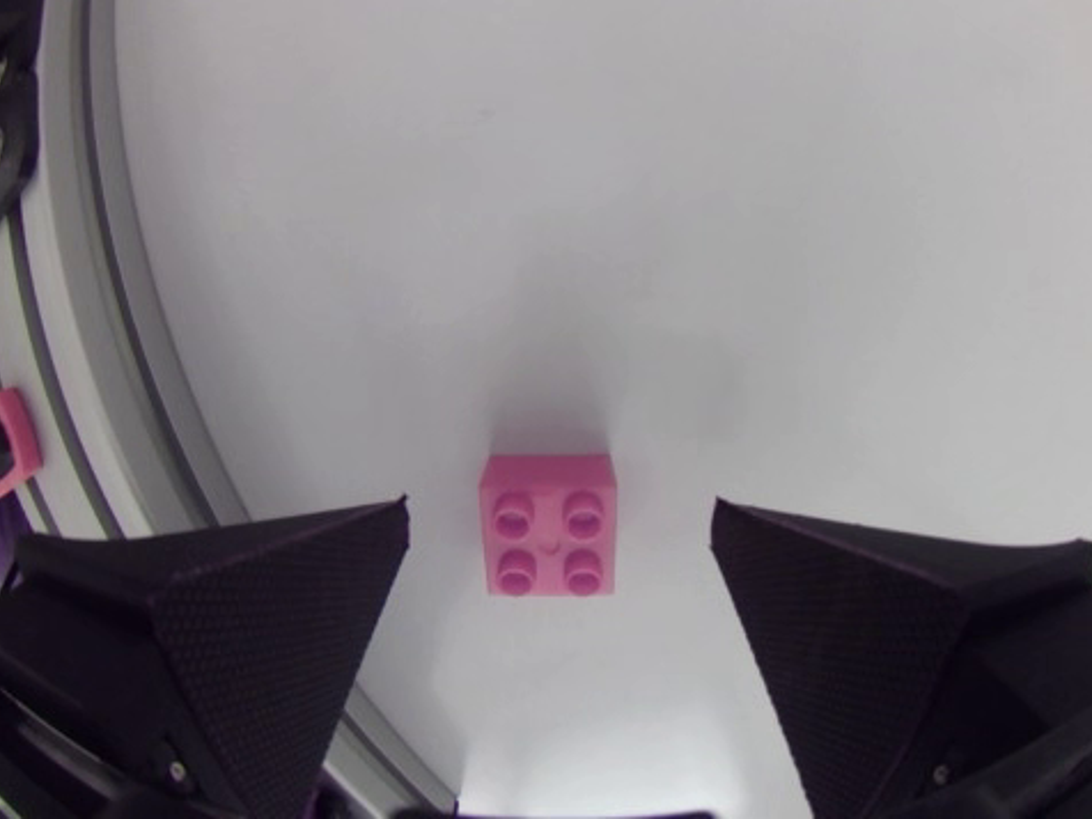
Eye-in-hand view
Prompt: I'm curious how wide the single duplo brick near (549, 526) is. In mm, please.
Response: 31 millimetres.

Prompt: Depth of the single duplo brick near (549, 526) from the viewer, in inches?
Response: 4.6 inches.

